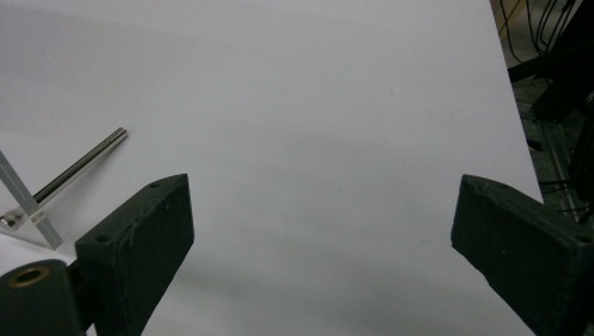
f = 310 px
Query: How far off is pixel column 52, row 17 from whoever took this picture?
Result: about 10.0 in
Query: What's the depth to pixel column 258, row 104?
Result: about 7.7 in
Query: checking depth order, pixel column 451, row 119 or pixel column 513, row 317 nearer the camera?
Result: pixel column 513, row 317
